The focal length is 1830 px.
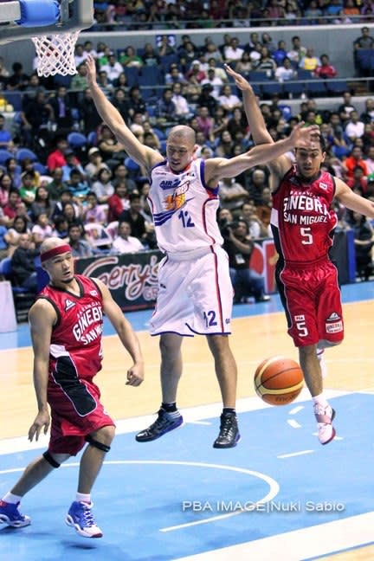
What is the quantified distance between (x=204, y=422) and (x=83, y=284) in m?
5.56

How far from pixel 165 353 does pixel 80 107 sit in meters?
22.7

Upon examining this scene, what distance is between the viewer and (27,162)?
3134 centimetres

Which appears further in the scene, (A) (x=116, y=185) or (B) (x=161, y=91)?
(B) (x=161, y=91)

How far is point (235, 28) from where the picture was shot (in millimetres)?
45858

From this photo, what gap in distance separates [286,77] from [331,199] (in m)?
30.5

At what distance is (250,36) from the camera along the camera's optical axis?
45336 millimetres

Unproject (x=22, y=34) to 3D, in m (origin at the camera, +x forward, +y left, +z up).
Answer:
(11.86, 1.06, 1.59)

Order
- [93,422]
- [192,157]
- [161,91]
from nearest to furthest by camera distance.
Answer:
[93,422] → [192,157] → [161,91]

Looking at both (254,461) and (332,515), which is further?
(254,461)

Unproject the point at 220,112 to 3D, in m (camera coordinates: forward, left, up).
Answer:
(38.90, -0.71, 3.57)

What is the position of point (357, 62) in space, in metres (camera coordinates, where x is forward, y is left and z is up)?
(47.08, -4.37, 5.59)

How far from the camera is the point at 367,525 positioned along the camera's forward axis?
11.9 meters

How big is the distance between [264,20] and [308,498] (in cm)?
3462

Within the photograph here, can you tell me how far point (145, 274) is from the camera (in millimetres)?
29260

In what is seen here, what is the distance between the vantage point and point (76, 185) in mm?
32152

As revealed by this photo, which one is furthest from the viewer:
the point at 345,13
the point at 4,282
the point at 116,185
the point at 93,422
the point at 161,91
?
the point at 345,13

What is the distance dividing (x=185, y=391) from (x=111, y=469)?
205 inches

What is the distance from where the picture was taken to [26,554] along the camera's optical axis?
37.1ft

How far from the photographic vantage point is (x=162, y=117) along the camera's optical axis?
126 ft

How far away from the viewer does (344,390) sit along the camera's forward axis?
771 inches

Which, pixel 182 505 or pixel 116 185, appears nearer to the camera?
pixel 182 505

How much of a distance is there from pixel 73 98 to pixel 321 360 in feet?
72.7
